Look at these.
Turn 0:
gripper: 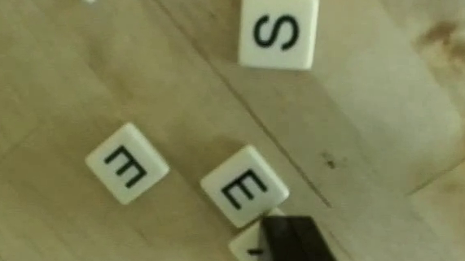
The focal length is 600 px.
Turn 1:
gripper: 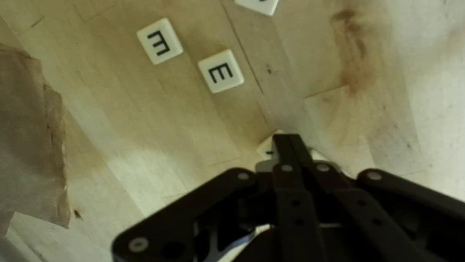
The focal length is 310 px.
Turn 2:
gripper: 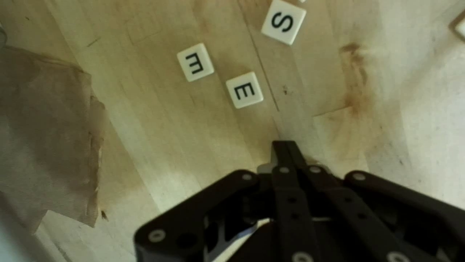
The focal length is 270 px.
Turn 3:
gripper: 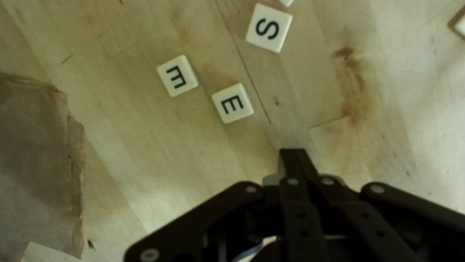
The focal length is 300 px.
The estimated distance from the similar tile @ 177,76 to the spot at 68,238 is 17.3 cm.
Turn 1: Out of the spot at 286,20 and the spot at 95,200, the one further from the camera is the spot at 95,200.
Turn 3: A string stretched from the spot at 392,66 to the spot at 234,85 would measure 8.0 cm.
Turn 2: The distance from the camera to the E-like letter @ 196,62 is 16.3 cm.
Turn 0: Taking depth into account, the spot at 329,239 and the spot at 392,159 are 2.9 cm apart.
